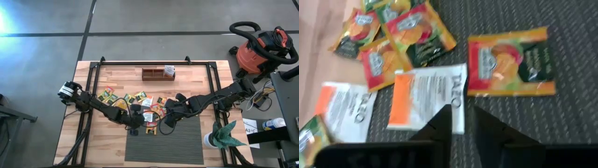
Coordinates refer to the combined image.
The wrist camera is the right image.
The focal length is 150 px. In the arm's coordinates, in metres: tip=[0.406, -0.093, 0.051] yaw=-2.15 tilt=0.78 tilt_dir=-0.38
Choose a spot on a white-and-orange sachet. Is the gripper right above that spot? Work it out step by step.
White-and-orange sachet: pixel (427, 95)
Going straight down, the gripper lands at: (468, 120)
Gap right in the image ≈ -0.039 m
Gap up in the image ≈ 0.026 m
Image right, in the arm's axes = (cos(yaw), sin(yaw)) = (cos(-2.15), sin(-2.15)) = (-0.547, -0.837)
Image up, in the arm's axes = (-sin(yaw), cos(yaw)) = (0.837, -0.547)
Move = gap right × image right + gap up × image up = -0.039 × (-0.547, -0.837) + 0.026 × (0.837, -0.547) = (0.043, 0.018) m
Goal = tip + move = (0.406, -0.093) + (0.043, 0.018) = (0.449, -0.075) m
Length of the move = √(0.043² + 0.018²) = 0.047 m
Lined up (within 0.02 m)? 0.047 ≥ 0.02, so no
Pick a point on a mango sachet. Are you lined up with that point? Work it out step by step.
Mango sachet: pixel (510, 61)
Going straight down, the gripper lands at: (468, 120)
Gap right in the image ≈ 0.045 m
Gap up in the image ≈ 0.054 m
Image right, in the arm's axes = (cos(yaw), sin(yaw)) = (cos(-2.15), sin(-2.15)) = (-0.547, -0.837)
Image up, in the arm's axes = (-sin(yaw), cos(yaw)) = (0.837, -0.547)
Move = gap right × image right + gap up × image up = 0.045 × (-0.547, -0.837) + 0.054 × (0.837, -0.547) = (0.021, -0.067) m
Goal = tip + move = (0.406, -0.093) + (0.021, -0.067) = (0.427, -0.160) m
Length of the move = √(0.021² + (-0.067)²) = 0.070 m
Lined up (within 0.02 m)? 0.070 ≥ 0.02, so no
